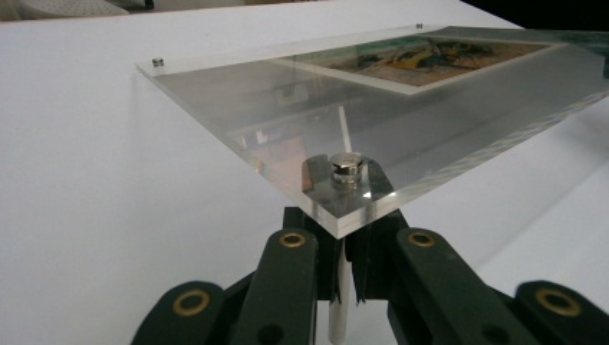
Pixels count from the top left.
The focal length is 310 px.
Would you say the surface at (53, 214) or the surface at (512, 214) is farther from the camera?
surface at (512, 214)

Find the depth of the surface at (341, 19). [cm] Leave out the unit.
38.6

depth from camera for the surface at (49, 174)
[cm] Leave out the unit.
16.5

Which sits further from the lens, the surface at (50, 324) or the surface at (180, 153)?
surface at (180, 153)

How far is the surface at (102, 255) from where the picture was taken? [cm] Leave out the unit.
13.8

What's the as-the-crow-flies distance from the surface at (50, 324) to the surface at (102, 255)? [cm] Leave out the unit.
3.0

What's the 3D distance the surface at (512, 214) to the surface at (341, 19)? [cm] Leave out the unit.
30.4

